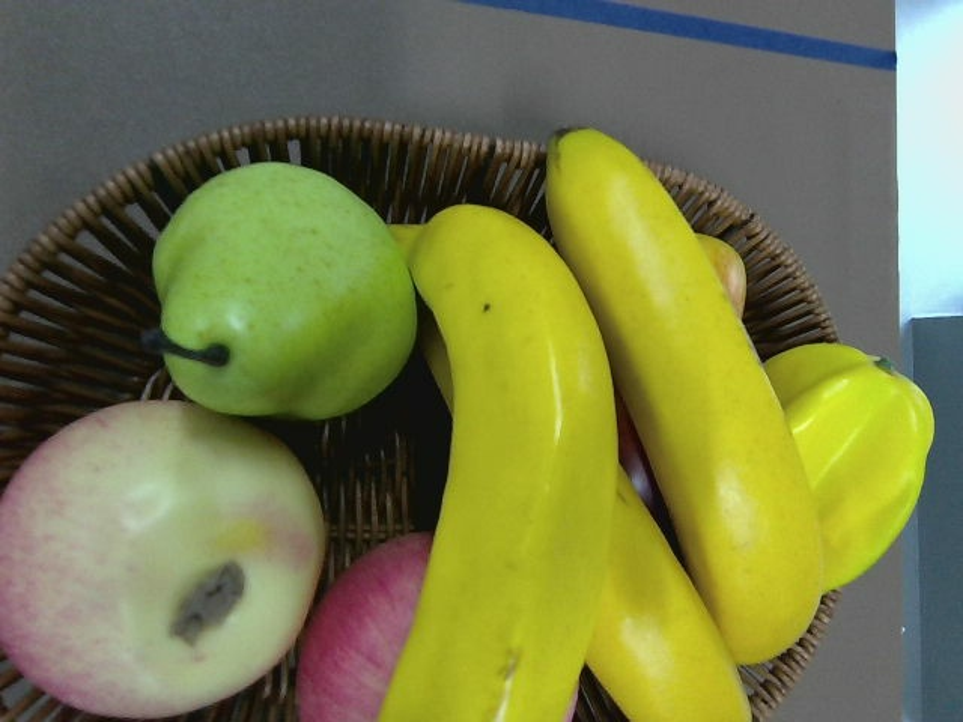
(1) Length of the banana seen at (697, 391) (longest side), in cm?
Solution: 15.8 centimeters.
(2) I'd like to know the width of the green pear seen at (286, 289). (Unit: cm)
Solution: 6.6 centimeters.
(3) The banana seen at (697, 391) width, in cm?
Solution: 3.7 centimeters.
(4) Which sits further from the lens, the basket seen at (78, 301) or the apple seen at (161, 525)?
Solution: The basket.
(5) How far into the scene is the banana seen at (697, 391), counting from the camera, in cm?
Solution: 18.2 centimeters.
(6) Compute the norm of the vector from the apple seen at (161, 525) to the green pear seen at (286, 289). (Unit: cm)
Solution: 6.2 centimeters.
